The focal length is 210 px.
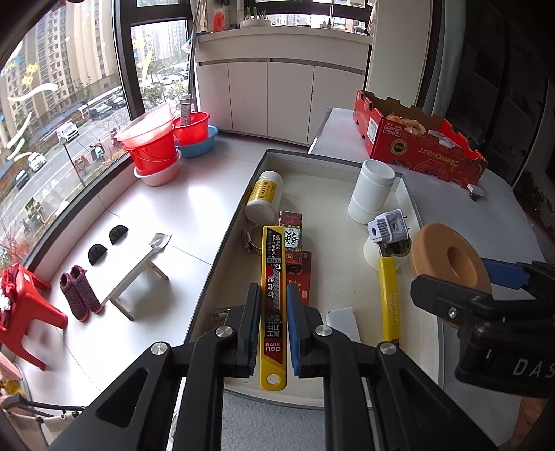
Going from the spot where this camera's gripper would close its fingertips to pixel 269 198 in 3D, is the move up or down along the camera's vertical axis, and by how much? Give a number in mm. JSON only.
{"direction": "up", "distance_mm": 74}

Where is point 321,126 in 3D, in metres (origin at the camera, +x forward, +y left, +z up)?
(0.436, -0.114, 0.254)

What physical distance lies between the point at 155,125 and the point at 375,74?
1.129 metres

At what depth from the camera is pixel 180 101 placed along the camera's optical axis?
1125 mm

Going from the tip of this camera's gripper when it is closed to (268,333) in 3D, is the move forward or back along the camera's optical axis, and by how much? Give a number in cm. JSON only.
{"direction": "back", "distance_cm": 2.5}

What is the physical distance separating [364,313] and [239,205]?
16.0 cm

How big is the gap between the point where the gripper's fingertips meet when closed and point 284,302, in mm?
20

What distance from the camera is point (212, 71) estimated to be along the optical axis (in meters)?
1.090

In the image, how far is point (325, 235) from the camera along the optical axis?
0.229 meters

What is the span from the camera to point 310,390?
0.439ft

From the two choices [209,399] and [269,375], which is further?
[269,375]

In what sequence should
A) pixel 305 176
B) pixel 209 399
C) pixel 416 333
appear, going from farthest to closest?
1. pixel 305 176
2. pixel 416 333
3. pixel 209 399

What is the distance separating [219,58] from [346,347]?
1583 millimetres

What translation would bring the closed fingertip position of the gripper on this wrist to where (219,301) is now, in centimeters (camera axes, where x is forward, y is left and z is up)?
(4.4, 4.6, -2.1)

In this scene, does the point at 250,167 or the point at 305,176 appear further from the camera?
the point at 250,167

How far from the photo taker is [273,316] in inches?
4.25

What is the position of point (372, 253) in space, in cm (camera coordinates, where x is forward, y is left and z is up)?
(19.6, -10.0, -1.7)

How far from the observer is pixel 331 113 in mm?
504

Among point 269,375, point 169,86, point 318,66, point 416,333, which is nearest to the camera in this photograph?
point 269,375

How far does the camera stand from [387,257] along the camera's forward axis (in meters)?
0.171

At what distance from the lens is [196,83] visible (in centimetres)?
120.3

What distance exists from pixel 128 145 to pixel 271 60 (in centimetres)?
94.4

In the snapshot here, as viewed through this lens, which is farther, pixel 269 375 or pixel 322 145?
pixel 322 145

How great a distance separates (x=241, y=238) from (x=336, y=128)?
0.376 metres

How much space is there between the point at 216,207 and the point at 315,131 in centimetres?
77.1

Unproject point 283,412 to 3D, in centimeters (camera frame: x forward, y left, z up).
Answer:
(12.3, -0.9, -13.5)

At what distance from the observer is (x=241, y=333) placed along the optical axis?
76 millimetres
